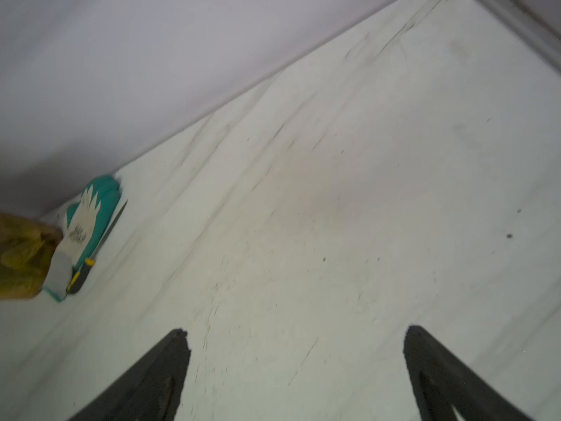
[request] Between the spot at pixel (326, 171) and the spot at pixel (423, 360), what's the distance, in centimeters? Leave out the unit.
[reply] 24.9
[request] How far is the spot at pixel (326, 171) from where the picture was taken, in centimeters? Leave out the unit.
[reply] 30.9
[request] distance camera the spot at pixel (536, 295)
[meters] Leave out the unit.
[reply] 0.189
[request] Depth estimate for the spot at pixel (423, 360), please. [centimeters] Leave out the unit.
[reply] 8.1
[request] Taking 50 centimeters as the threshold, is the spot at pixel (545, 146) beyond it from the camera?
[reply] no
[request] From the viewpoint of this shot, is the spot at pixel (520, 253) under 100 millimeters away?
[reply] no
